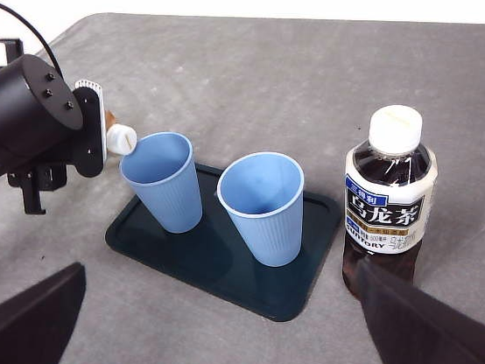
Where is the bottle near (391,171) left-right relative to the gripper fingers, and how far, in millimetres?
112 to the right
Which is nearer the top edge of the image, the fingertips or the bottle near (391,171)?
the bottle near (391,171)
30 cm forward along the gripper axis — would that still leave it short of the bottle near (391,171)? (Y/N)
N
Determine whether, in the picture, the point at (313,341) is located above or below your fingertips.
below
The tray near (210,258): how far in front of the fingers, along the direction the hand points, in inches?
11.1
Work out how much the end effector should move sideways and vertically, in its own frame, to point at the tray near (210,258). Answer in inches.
0.5 to the left, 6.9 down
